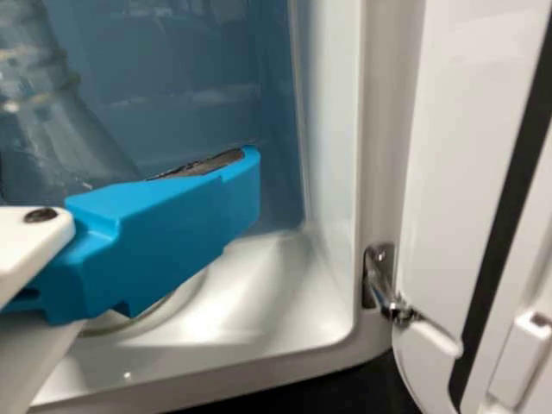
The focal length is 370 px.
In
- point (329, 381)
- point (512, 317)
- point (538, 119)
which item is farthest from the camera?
point (329, 381)

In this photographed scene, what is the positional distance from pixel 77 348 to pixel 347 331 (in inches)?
5.11

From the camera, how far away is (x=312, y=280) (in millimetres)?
199

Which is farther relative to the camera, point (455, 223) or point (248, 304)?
point (248, 304)

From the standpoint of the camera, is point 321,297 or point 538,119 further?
point 321,297

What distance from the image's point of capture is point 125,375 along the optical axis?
0.552 ft

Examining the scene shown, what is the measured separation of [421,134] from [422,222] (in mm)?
28

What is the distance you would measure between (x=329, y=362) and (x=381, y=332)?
1.11 inches

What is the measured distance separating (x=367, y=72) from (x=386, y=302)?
0.273 feet

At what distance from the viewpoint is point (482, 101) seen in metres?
0.088

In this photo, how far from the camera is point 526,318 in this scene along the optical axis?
0.331ft

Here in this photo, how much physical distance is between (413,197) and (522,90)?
0.044 metres

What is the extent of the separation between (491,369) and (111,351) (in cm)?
15.8

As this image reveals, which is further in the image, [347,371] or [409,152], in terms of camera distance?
[347,371]

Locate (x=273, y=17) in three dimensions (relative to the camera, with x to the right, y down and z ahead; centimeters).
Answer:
(0.1, -9.2, 18.3)

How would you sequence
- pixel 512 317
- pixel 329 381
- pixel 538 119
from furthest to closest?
pixel 329 381
pixel 512 317
pixel 538 119

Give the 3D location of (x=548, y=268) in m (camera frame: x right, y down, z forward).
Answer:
(0.069, 0.015, 0.095)

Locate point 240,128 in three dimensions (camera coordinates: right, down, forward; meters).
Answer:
(-0.019, -0.046, 0.218)

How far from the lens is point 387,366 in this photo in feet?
0.588

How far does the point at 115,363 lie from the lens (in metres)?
0.174

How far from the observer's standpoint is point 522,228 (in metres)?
0.091

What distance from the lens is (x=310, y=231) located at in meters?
0.217

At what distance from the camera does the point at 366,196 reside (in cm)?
13.1
